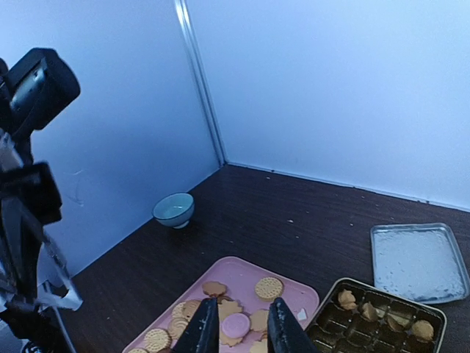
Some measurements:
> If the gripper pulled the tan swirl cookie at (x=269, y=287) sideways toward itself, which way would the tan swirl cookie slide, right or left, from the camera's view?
left
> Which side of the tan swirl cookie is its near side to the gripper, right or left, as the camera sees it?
left
